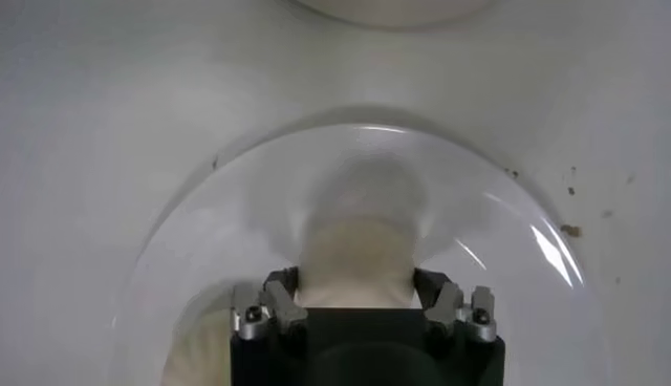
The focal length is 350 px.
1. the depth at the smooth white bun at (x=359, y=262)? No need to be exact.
24 cm
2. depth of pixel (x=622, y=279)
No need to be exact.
25 cm
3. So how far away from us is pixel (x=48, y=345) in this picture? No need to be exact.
24 cm
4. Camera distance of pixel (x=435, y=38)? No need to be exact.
27 cm
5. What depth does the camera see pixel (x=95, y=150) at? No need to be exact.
25 cm
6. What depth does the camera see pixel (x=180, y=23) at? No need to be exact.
27 cm
